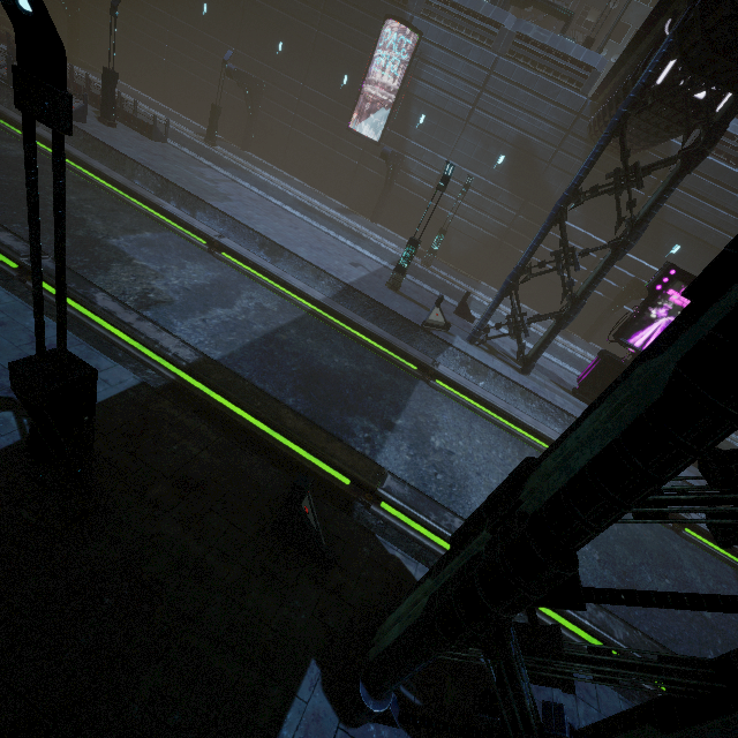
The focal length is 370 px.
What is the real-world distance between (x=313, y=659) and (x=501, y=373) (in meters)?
12.4

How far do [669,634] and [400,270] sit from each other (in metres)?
14.7

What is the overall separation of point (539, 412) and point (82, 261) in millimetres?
16520

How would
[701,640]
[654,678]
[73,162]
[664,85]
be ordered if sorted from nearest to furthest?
[654,678] → [701,640] → [664,85] → [73,162]

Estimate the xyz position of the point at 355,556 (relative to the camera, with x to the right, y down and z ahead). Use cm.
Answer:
(-22, 305, 600)

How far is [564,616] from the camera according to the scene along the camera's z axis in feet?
25.4

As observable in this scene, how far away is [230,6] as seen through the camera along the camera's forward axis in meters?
26.4

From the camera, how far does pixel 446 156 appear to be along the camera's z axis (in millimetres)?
25625

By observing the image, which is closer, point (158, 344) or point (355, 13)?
point (158, 344)

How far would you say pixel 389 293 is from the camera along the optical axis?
16.8 meters

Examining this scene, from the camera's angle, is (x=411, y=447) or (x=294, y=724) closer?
(x=294, y=724)

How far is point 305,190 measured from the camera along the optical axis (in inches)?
1064

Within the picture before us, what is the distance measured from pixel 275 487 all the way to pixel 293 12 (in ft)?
106

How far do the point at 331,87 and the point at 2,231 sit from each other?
80.3ft

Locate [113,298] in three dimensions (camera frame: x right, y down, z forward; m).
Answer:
(-6.34, -1.76, 9.16)

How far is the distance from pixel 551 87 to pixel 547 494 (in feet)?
91.7

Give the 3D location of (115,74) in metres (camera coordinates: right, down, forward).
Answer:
(-12.54, -14.60, 18.28)

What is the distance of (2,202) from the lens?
464 inches

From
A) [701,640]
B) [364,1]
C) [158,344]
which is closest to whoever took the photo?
[158,344]

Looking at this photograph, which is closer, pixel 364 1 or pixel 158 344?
pixel 158 344

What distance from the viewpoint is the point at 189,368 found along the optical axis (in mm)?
8352

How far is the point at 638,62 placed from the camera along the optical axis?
13984mm

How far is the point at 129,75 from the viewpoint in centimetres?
3103
